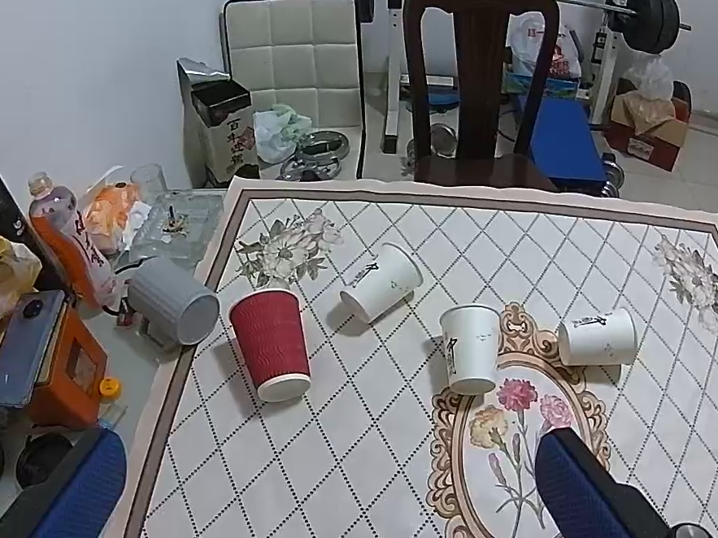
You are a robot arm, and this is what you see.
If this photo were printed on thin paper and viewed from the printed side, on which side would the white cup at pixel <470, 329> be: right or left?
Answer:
Right.
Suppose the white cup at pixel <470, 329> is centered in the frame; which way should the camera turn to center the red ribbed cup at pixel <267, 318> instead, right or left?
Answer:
Left.
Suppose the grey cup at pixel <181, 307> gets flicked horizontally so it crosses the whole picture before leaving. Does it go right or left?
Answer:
Right.
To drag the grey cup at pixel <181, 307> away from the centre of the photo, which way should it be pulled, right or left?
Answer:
Left.
